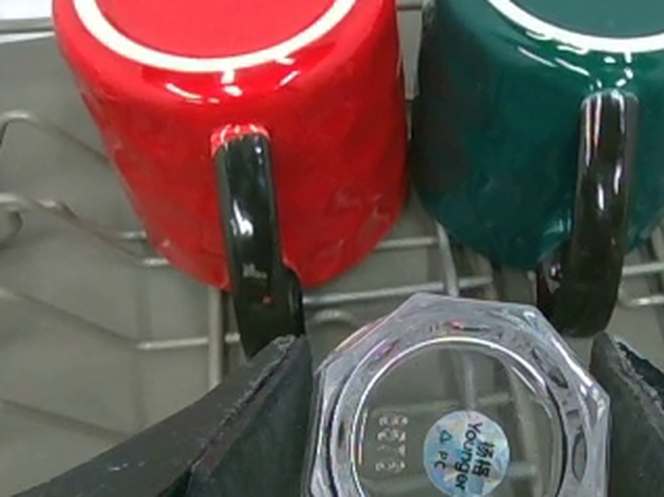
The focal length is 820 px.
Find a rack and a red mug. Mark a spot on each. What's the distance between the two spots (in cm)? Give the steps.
Rack: pixel (28, 335), depth ≈ 24.1 cm
Red mug: pixel (228, 1), depth ≈ 19.0 cm
Difference across the image ≈ 11.1 cm
Depth difference = 24.1 − 19.0 = 5.1 cm
Total distance = √(difference across the image² + depth difference²) = √(11.1² + 5.1²) = 12.2 cm
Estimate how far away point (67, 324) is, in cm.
24.4
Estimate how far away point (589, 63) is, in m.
0.185
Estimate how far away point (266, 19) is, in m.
0.187
